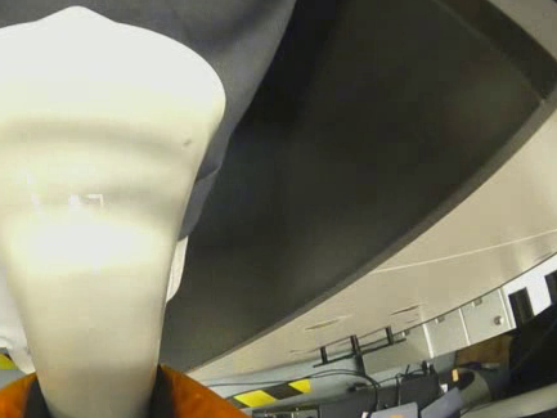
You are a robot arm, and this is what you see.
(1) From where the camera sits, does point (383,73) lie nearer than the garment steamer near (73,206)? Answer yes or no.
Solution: no
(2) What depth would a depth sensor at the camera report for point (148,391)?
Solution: 12.0 cm
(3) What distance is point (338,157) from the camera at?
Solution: 22.5 cm
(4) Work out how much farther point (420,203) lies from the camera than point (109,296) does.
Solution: 7.1 cm
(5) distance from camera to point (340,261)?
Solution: 24.2 cm
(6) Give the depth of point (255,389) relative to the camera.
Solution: 120.9 cm
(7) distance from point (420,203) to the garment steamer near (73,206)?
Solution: 14.4 cm
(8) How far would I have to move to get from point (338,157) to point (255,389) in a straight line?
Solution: 118.5 cm
